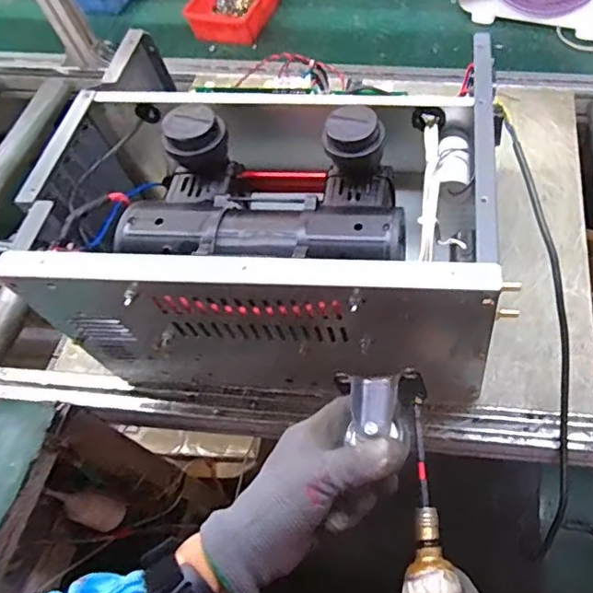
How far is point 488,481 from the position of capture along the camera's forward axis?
125.9 cm

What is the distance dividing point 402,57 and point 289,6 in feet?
0.939

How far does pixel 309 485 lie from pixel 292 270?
0.658 ft

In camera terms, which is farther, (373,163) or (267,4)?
(267,4)

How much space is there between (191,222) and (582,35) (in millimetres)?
851

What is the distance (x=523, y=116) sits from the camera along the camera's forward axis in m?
0.873

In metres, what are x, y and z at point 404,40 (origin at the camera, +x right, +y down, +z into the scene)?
(0.221, -0.515, 1.048)

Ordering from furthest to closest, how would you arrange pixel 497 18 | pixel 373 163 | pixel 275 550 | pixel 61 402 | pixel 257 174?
pixel 497 18 → pixel 61 402 → pixel 257 174 → pixel 373 163 → pixel 275 550

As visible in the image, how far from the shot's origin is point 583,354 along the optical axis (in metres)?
0.649

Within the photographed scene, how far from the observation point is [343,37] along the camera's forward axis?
42.27 inches

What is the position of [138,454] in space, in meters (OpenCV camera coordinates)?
(-0.246, 0.261, 1.032)

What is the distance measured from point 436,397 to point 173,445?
0.684 metres

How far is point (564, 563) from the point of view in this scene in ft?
3.880

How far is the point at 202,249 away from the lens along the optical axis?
0.564 m

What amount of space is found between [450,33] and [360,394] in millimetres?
891

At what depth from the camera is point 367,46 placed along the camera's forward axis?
3.450 ft

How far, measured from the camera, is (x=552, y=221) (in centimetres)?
77.1

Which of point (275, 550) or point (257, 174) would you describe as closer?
point (275, 550)

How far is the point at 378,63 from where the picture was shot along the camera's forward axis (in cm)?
103.5

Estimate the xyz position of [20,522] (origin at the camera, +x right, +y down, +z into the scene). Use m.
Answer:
(-0.290, 0.248, 0.717)

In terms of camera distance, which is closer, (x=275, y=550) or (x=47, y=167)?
(x=275, y=550)

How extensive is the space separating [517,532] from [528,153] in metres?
0.879

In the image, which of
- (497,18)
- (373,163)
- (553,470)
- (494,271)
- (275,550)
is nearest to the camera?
(275,550)
